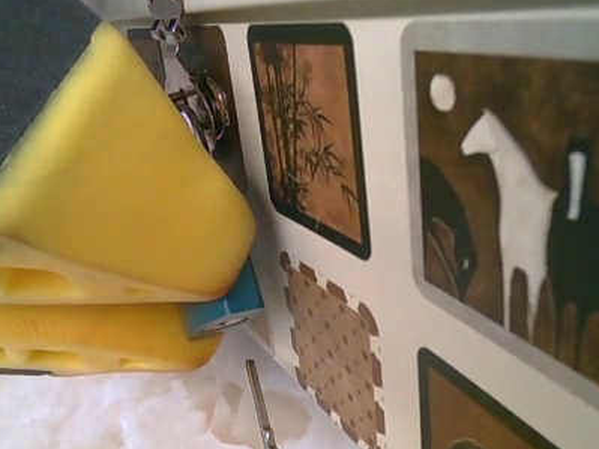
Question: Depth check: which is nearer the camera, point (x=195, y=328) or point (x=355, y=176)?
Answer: point (x=355, y=176)

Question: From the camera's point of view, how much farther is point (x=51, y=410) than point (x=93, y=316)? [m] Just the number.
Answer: 0.13

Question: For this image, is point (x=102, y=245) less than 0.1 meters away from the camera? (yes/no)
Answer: yes

